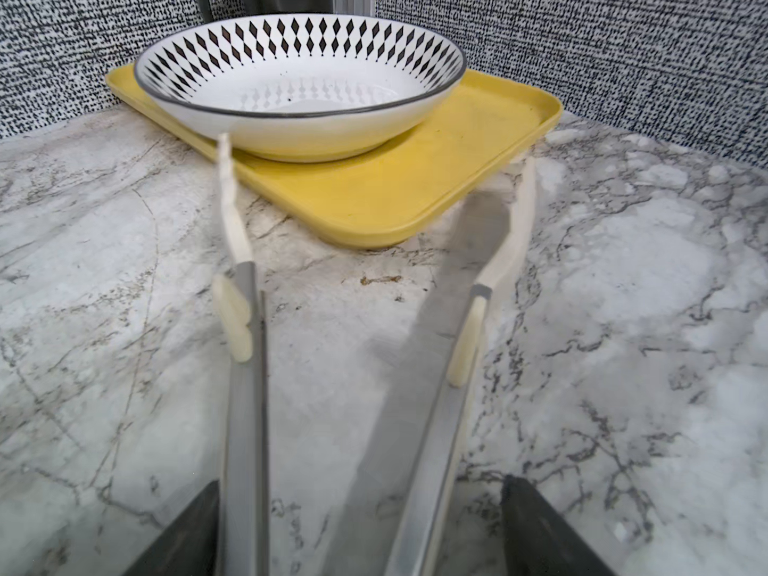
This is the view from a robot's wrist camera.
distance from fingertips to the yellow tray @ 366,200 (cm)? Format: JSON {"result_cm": 13.2}
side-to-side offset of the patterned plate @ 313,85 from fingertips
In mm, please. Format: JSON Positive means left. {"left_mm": 44}
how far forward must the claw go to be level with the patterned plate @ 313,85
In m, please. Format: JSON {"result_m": 0.241}
